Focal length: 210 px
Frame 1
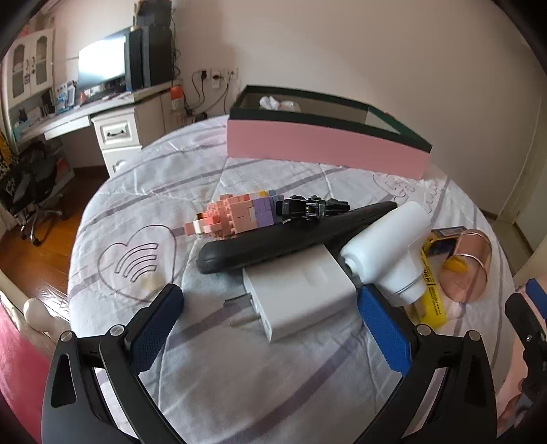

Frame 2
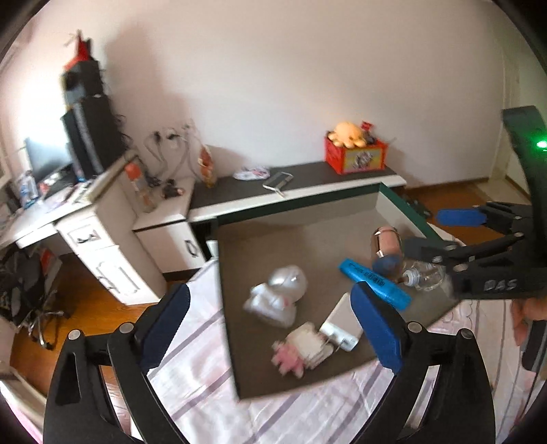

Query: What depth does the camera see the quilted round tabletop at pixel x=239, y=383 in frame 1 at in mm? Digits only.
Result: 76
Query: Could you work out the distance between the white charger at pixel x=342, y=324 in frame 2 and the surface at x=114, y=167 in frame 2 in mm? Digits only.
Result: 1057
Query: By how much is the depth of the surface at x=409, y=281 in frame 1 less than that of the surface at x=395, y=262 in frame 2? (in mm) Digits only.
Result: 129
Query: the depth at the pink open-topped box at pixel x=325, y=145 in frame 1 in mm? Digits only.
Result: 225
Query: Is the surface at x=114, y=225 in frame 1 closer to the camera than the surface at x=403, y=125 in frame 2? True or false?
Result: True
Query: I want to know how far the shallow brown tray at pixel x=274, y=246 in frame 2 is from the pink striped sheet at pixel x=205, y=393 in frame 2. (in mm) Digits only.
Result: 218
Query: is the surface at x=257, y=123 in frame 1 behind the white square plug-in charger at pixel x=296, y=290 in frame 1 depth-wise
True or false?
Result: True
